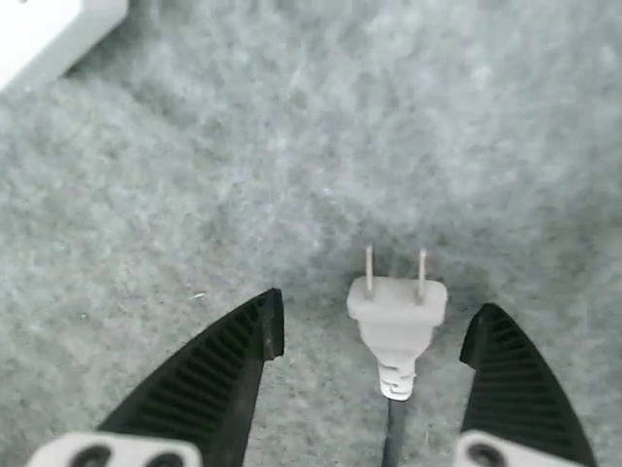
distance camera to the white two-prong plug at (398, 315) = 5 inches
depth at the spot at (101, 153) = 4 inches
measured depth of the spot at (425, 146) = 4 inches
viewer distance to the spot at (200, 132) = 4 inches
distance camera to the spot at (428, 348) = 5 inches
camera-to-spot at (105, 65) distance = 4 inches
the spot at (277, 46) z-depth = 4 inches
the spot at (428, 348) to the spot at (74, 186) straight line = 4 inches
